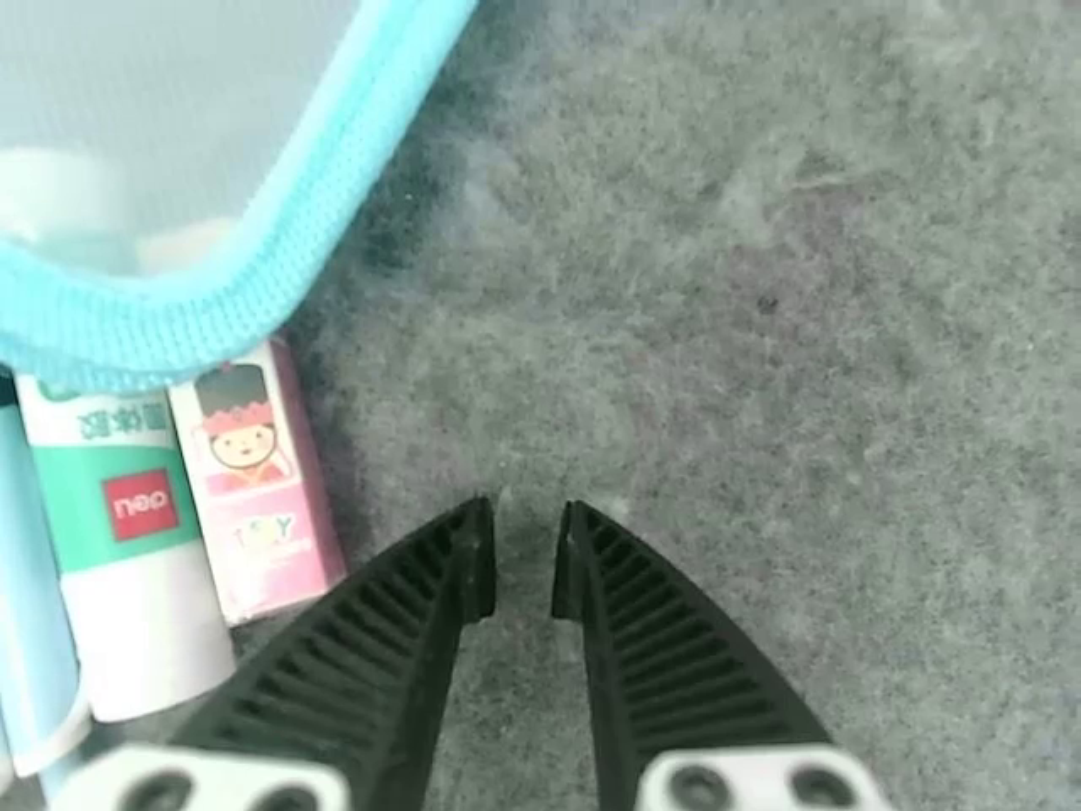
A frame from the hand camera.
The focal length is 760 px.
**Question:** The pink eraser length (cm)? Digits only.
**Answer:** 4.1

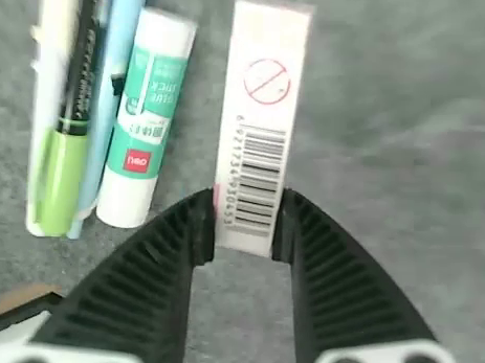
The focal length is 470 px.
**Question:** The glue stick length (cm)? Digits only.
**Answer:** 8.6

